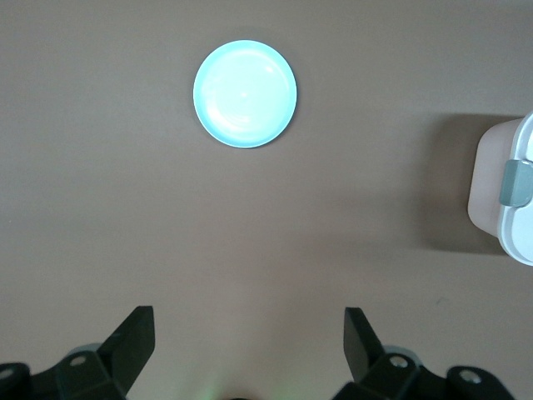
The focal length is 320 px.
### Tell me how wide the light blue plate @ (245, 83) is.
Around 18.3 centimetres.

